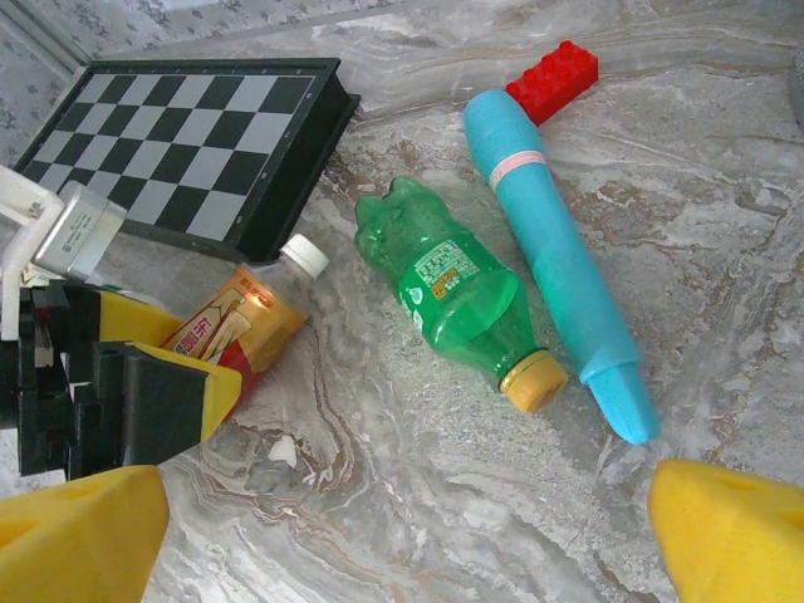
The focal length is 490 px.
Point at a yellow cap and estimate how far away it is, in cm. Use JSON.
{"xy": [534, 382], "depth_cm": 23.2}
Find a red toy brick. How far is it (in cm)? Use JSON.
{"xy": [553, 78], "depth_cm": 33.9}
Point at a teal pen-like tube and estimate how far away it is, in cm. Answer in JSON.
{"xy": [553, 251], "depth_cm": 26.9}
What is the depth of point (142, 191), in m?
0.42
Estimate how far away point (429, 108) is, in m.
0.40
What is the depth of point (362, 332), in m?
0.33
